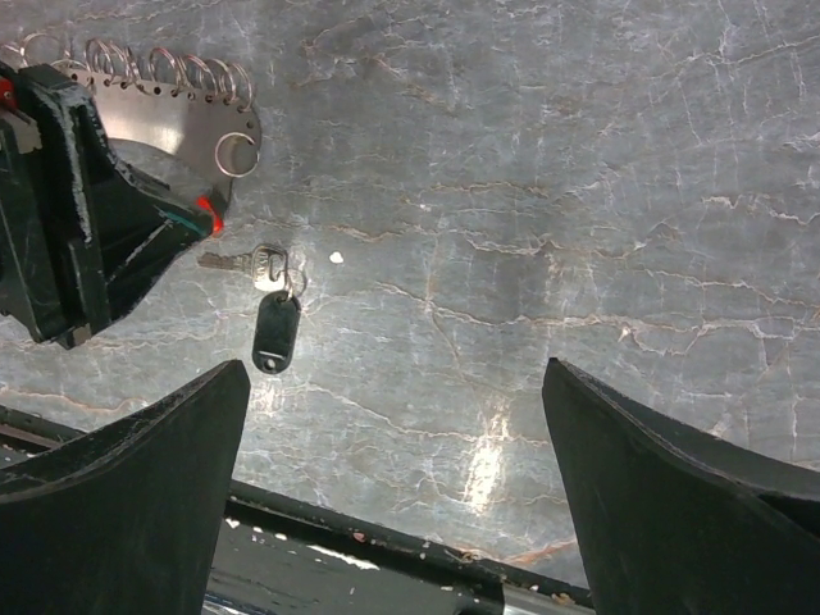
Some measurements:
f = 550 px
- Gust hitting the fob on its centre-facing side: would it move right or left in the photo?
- left
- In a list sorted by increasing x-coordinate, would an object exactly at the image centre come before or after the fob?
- after
